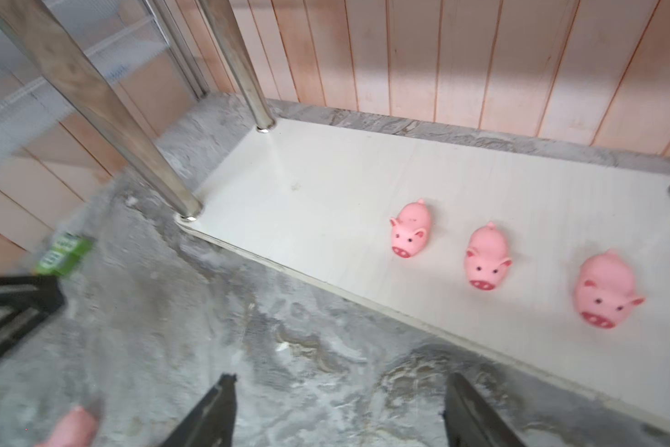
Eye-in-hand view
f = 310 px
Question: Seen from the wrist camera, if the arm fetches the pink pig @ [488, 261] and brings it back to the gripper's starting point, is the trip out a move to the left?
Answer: No

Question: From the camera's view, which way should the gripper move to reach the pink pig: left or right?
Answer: Right

